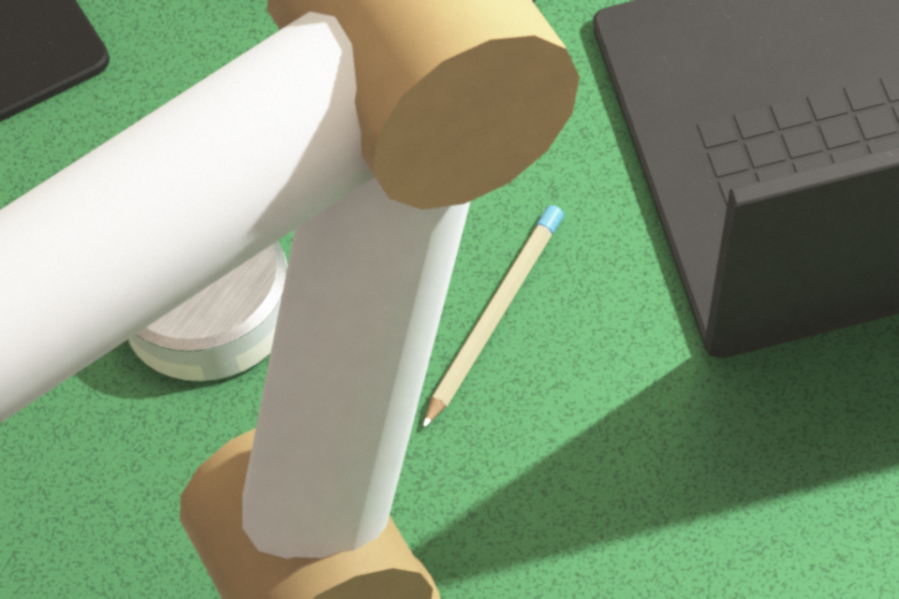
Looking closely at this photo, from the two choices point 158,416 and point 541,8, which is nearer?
point 158,416

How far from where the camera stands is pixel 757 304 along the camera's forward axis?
123.7 centimetres

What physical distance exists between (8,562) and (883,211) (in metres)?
0.438

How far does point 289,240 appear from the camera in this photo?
4.500 feet

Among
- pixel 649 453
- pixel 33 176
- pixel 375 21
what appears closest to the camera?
pixel 375 21

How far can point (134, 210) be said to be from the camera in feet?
2.945

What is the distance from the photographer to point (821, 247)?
118.2 cm

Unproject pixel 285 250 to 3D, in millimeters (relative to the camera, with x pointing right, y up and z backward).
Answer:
(-82, 25, -1368)

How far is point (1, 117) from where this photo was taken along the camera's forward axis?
1433 mm

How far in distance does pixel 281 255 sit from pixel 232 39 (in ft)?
0.572

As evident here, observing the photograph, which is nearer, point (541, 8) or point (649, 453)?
point (649, 453)

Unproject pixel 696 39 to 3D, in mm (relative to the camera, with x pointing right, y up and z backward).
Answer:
(126, 133, -1402)

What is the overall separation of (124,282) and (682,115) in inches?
20.99

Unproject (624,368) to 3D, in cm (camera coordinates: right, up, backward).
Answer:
(8.3, -3.3, -130.6)

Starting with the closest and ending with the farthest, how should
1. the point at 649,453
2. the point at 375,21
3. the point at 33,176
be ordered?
the point at 375,21, the point at 649,453, the point at 33,176

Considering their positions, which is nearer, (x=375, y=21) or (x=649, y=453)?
(x=375, y=21)

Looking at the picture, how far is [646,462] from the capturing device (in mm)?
1275

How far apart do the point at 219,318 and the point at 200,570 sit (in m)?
0.122

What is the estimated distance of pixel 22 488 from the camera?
1304mm

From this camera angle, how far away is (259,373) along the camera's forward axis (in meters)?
1.327

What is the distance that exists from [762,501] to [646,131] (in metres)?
0.215

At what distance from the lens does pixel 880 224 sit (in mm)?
1173

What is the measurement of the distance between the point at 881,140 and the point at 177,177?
1.783 ft
